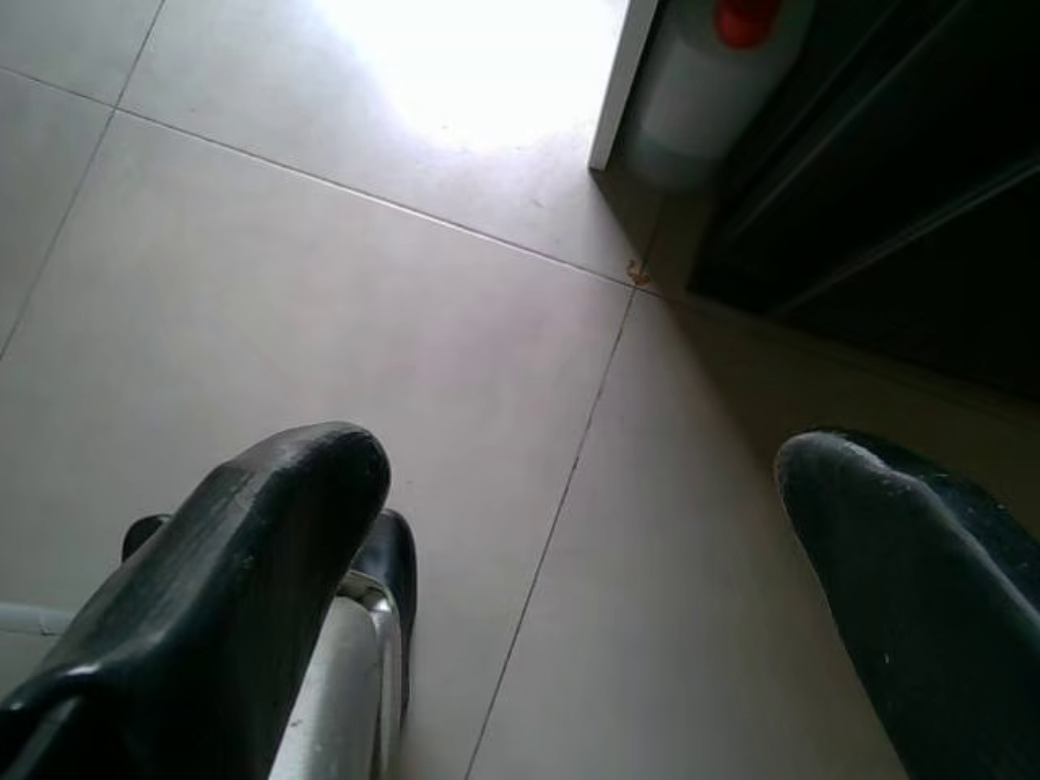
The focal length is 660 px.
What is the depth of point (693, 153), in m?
0.59
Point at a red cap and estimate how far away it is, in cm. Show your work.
Position in the image: (741, 28)
Opposite edges: (715, 24), (772, 24)
Size in the image = 772 - 715 = 57 px
Real size ~ 3.7 cm
Distance = focal length * real size / size in the image = 660 * 3.7 / 57 = 42.8 cm
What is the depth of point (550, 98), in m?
0.69
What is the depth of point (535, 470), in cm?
65.2
